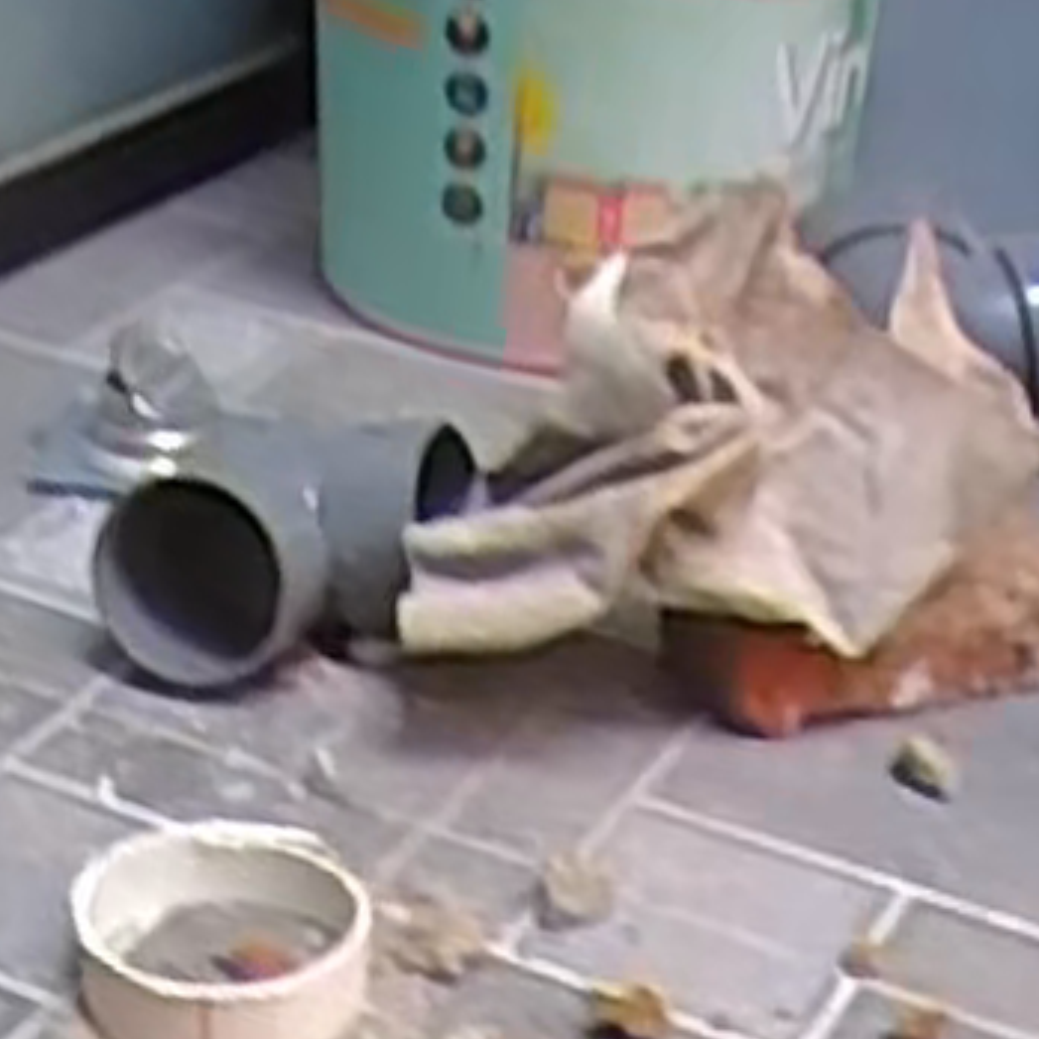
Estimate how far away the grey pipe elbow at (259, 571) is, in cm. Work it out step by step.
Edge pixels: (93, 600), (478, 470)
True size ≈ 15.3 cm
Size in the image = sqrt((478 - 93)^2 + (600 - 470)^2) = 406 px
Focal length ≈ 2390 px
Distance from the camera = focal length * true size / size in the image = 2390 * 15.3 / 406 = 90.1 cm
